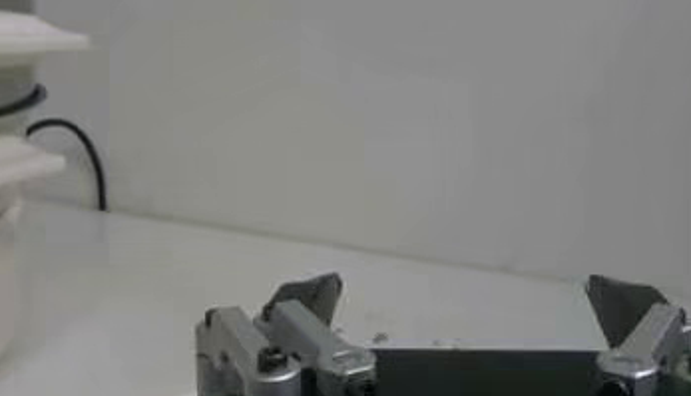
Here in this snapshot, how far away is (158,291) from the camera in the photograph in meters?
0.51

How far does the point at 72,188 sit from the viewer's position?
2.213 feet

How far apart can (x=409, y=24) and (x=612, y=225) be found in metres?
0.25

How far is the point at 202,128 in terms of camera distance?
24.62 inches

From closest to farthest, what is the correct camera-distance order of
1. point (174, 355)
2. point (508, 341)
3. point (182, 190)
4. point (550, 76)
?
1. point (174, 355)
2. point (508, 341)
3. point (550, 76)
4. point (182, 190)

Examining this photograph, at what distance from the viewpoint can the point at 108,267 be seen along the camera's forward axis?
0.54 m

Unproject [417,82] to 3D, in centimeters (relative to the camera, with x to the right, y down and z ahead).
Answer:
(6.3, -10.1, 56.0)

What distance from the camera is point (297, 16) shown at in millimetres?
574

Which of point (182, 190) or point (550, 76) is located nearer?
point (550, 76)

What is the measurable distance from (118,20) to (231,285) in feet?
0.91

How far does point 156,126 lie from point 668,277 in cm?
48.7

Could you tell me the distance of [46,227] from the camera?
0.62 m

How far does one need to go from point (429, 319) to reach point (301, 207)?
0.612 ft

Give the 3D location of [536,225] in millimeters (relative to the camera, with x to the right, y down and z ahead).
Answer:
(170, 25, 567)

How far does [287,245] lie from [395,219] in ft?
0.33

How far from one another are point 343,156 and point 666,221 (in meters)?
0.29

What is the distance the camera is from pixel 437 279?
558 millimetres

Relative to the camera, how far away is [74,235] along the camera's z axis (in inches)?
23.72

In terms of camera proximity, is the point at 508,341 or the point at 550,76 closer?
the point at 508,341

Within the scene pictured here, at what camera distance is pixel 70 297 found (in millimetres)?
492

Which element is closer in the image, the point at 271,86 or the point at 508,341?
the point at 508,341

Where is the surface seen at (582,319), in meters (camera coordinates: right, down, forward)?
(0.185, 0.095, 0.499)

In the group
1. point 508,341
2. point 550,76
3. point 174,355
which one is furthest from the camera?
point 550,76
